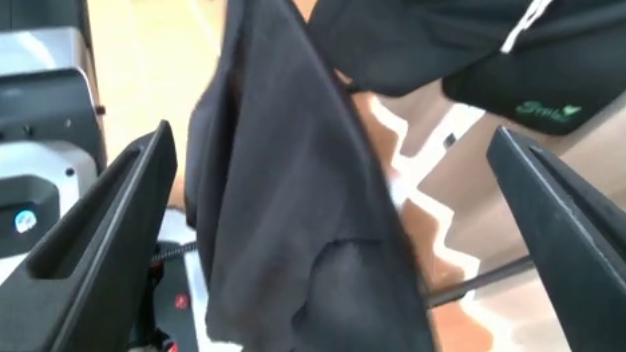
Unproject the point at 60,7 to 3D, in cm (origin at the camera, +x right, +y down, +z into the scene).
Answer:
(-26.5, -17.7, 43.6)

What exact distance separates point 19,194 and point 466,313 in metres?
1.152

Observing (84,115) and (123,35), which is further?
(123,35)

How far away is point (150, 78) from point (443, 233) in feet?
3.450

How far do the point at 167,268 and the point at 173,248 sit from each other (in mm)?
50

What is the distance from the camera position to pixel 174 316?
3.331 ft

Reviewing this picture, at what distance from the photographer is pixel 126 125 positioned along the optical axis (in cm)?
132.5

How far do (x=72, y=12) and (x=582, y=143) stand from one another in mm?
843

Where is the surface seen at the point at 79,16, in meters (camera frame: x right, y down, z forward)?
(-0.247, -0.168, 0.441)

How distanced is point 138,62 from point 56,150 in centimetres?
114.0

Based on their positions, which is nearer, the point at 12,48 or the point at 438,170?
the point at 12,48

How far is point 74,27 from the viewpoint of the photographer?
0.431 meters

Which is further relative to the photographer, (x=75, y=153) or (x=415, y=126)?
(x=415, y=126)

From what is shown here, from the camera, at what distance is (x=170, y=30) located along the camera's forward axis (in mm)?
1473

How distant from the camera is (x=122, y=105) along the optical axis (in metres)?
1.349

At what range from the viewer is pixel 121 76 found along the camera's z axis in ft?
4.545

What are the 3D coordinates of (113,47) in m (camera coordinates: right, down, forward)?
(-0.679, -0.436, 1.422)

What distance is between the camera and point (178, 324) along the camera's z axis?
101.0 cm

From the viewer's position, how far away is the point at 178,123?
1.341 metres

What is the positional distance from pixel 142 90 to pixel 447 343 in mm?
1185

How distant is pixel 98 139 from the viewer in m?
0.416
